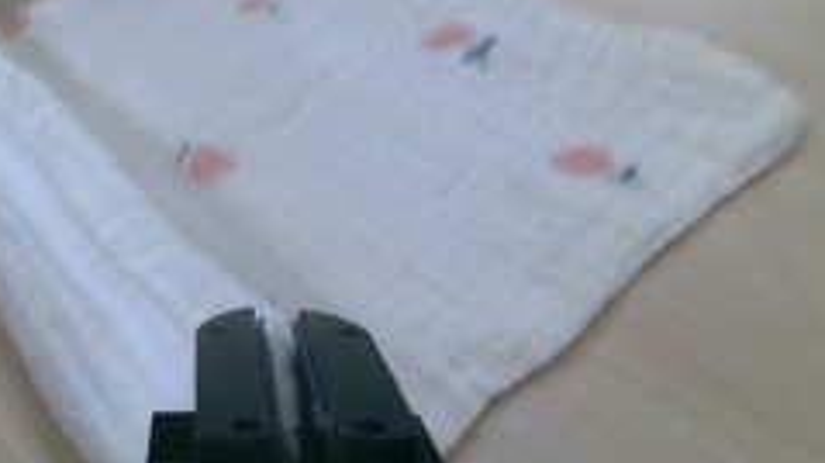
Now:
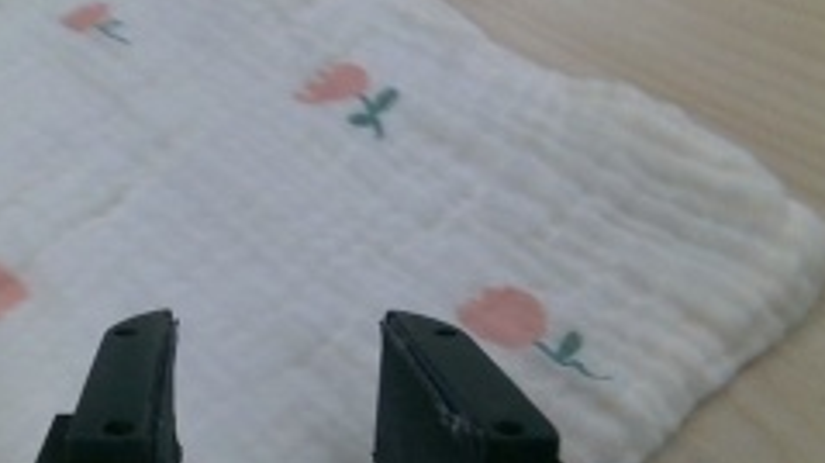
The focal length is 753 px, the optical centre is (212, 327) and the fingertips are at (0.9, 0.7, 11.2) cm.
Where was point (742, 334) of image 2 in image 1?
[746, 162]
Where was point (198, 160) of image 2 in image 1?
[352, 85]
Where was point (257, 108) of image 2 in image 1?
[391, 54]
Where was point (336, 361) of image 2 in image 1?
[469, 190]
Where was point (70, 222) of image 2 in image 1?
[263, 123]
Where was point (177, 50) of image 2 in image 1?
[327, 21]
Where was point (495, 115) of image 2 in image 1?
[567, 50]
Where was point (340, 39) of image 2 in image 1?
[448, 11]
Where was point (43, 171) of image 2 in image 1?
[237, 94]
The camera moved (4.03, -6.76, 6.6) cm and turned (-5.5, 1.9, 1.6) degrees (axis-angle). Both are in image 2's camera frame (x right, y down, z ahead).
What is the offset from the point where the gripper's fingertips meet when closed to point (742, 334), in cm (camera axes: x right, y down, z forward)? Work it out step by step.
Same point in image 1: (746, 162)
Lens distortion: small
With the camera's turn undone = (746, 162) rotated by (5.5, -1.9, -1.6) degrees = (717, 74)
Shift in y = 74 - 334 = -260 px
Pixels from centre = 74 - 327 = -253 px
Depth = (focal length * move down - pixels from centre * move ahead) / shift = (753 * (-6.76) - (-253) * 6.6) / (-260) = (-5090.28 - (-1669.8)) / (-260) = -3420.48 / (-260) = 13.2 cm
Right of the camera = (x - centre x) * depth / focal length = (742 - 212) * 13.2 / 753 = 9.3 cm
Down from the camera = (y - centre y) * depth / focal length = (334 - 327) * 13.2 / 753 = 0.1 cm
Offset = (right, down, depth) - fingertips = (9.3, 0.1, 13.2) - (0.9, 0.7, 11.2) = (8.4, -0.6, 2.0) cm
Between the fingers? no
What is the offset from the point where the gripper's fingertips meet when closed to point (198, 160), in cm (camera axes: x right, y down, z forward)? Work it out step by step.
Same point in image 1: (352, 85)
Lens distortion: small
With the camera's turn undone = (352, 85) rotated by (5.5, -1.9, -1.6) degrees = (323, 0)
Shift in y = 0 - 160 = -160 px
Pixels from centre = 0 - 327 = -327 px
Depth = (focal length * move down - pixels from centre * move ahead) / shift = (753 * (-6.76) - (-327) * 6.6) / (-160) = (-5090.28 - (-2158.2)) / (-160) = -2932.08 / (-160) = 18.3 cm
Right of the camera = (x - centre x) * depth / focal length = (198 - 212) * 18.3 / 753 = -0.3 cm
Down from the camera = (y - centre y) * depth / focal length = (160 - 327) * 18.3 / 753 = -4.1 cm
Offset = (right, down, depth) - fingertips = (-0.3, -4.1, 18.3) - (0.9, 0.7, 11.2) = (-1.2, -4.8, 7.1) cm
Between the fingers? no
